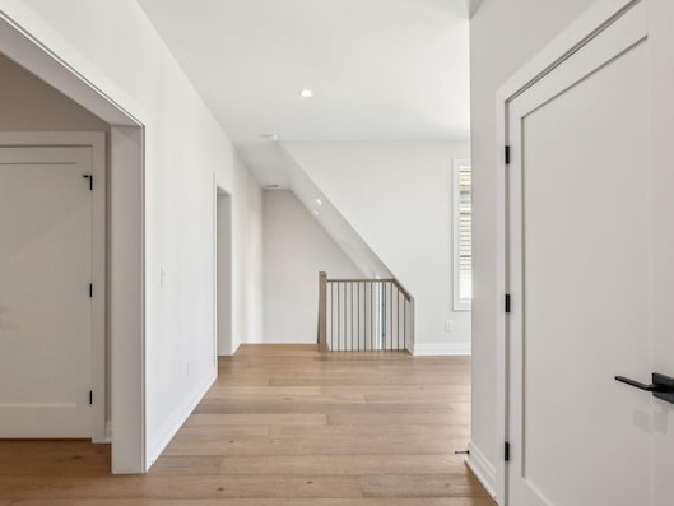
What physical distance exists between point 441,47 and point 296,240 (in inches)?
265

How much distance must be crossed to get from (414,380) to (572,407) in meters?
2.81

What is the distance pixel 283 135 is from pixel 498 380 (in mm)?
3882

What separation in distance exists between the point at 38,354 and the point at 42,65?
2087 millimetres

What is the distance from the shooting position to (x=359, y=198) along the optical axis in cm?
560

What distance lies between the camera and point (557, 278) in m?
1.86

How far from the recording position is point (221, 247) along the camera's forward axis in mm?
5528

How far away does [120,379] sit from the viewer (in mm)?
2444

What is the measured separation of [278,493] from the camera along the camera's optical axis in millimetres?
2305

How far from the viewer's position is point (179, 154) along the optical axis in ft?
10.6

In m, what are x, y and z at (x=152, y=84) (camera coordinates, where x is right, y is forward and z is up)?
(-1.18, 2.70, 1.07)

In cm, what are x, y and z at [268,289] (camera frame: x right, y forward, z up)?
(-153, 948, -82)

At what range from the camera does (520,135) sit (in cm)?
214

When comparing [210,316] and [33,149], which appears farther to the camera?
[210,316]

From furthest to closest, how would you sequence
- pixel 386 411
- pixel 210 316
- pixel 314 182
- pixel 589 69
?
pixel 314 182 → pixel 210 316 → pixel 386 411 → pixel 589 69

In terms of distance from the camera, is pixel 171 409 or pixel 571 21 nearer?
pixel 571 21

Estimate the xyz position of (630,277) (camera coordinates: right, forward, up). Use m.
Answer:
(0.93, 1.45, -0.08)

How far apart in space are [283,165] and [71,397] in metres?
4.72

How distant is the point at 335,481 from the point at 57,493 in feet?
4.97

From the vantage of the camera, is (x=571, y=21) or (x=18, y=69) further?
(x=18, y=69)

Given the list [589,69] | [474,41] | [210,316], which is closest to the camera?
[589,69]

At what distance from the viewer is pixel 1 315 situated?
2.87 m

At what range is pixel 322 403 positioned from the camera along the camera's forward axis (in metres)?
3.74
